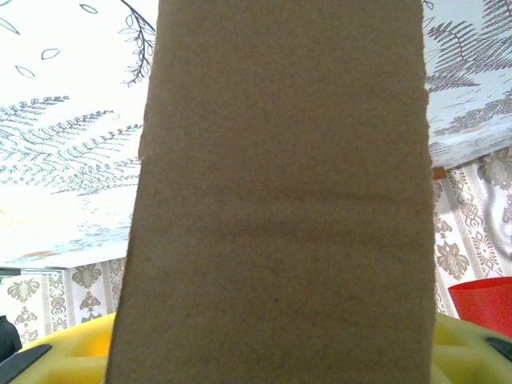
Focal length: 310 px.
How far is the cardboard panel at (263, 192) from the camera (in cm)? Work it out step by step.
True size: about 5.8 cm
Endpoints: (137, 192), (432, 192)
Apparent size = 432 - 137 = 295 px
Distance from the camera = focal length * true size / apparent size = 310 * 5.8 / 295 = 6.1 cm
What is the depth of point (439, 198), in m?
0.573
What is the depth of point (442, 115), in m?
0.229
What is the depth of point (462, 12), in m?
0.114
